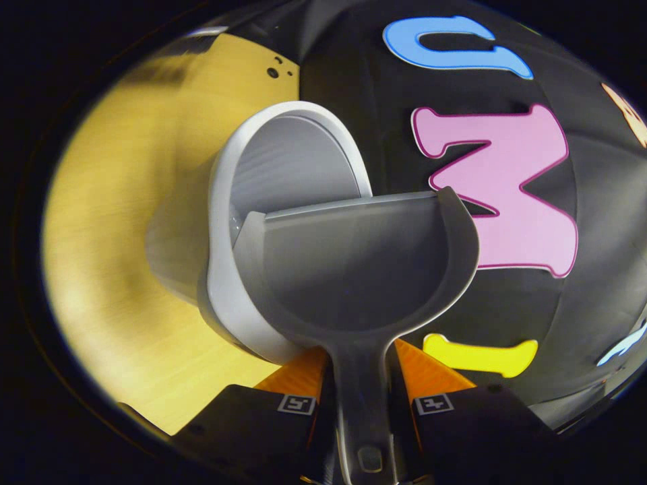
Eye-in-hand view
1. Taking the dustpan at <366, 269> as the closer one, how much farther is pixel <493, 273>?
[A] 12.5 centimetres [B] 7.9 centimetres
[A] 12.5 centimetres
2. Of the two, pixel <254, 237> and pixel <216, 306>, which is closest to the camera?
[A] pixel <254, 237> [B] pixel <216, 306>
[B] pixel <216, 306>
3. depth from camera for pixel <488, 217>
[A] 14.3 centimetres [B] 54.4 centimetres [C] 27.9 centimetres
[C] 27.9 centimetres
4. distance from camera to pixel <393, 353>?
[A] 3.1 centimetres [B] 19.6 centimetres [C] 10.6 centimetres [D] 5.8 centimetres
[C] 10.6 centimetres
5. How far from the camera would you say pixel <419, 221> is?
[A] 24.3 centimetres [B] 16.7 centimetres
[B] 16.7 centimetres
6. Pixel <451, 339> is how far from the camera?
[A] 93.2 centimetres [B] 148.2 centimetres [C] 36.8 centimetres [D] 58.6 centimetres
[C] 36.8 centimetres
7. What's the length of the vector from pixel <254, 237> to the dustpan at <366, 269>?
[A] 1.1 centimetres [B] 2.3 centimetres [C] 10.3 centimetres [D] 4.8 centimetres
[C] 10.3 centimetres
